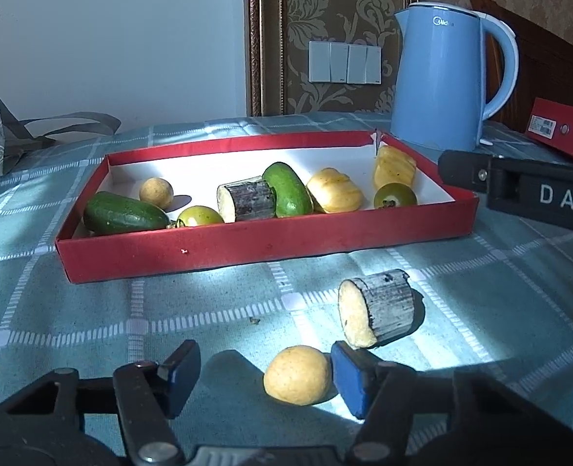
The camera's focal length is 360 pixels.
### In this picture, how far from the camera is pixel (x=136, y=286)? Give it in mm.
214 mm

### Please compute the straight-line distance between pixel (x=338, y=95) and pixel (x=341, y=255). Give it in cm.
58.8 cm

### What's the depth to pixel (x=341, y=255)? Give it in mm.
253 mm

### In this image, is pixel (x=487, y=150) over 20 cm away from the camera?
yes

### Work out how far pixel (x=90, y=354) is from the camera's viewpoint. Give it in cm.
16.3 cm

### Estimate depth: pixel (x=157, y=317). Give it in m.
0.193 m

